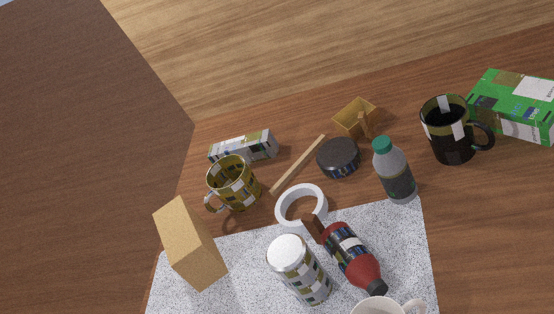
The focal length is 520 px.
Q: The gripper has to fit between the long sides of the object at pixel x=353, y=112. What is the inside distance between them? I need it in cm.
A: 5.6
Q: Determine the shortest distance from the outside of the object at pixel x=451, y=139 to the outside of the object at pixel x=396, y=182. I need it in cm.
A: 5.6
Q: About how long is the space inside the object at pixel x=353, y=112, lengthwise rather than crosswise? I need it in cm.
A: 7.1
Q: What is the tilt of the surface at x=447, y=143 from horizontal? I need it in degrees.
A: 88
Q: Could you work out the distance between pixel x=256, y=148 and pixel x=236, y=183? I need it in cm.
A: 12.9
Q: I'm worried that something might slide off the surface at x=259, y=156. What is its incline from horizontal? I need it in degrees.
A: 90
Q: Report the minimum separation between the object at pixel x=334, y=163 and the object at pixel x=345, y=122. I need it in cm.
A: 1.0
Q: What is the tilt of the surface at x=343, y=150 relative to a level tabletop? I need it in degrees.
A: 0
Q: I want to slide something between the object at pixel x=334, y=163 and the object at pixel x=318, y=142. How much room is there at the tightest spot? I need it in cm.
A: 3.2
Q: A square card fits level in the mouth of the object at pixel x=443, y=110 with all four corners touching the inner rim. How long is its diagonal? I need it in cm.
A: 7.1
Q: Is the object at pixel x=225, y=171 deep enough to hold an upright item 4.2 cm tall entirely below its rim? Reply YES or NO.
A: YES
